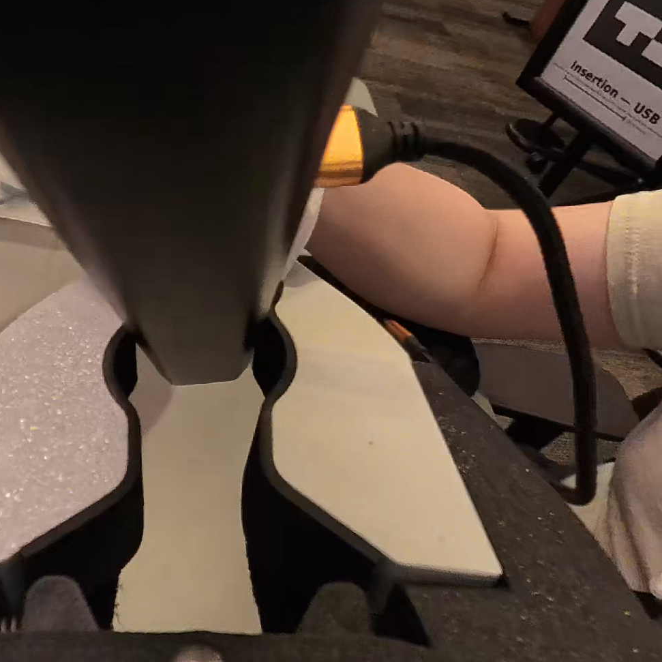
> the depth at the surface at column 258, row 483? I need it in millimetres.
78 mm.
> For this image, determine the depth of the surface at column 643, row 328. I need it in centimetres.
41.7 cm.
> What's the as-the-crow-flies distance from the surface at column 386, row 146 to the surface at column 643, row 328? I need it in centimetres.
35.7 cm.
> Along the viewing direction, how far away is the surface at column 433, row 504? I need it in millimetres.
76 mm.
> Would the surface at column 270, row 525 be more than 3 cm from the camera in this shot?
Yes.
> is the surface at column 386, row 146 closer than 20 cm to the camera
Yes.
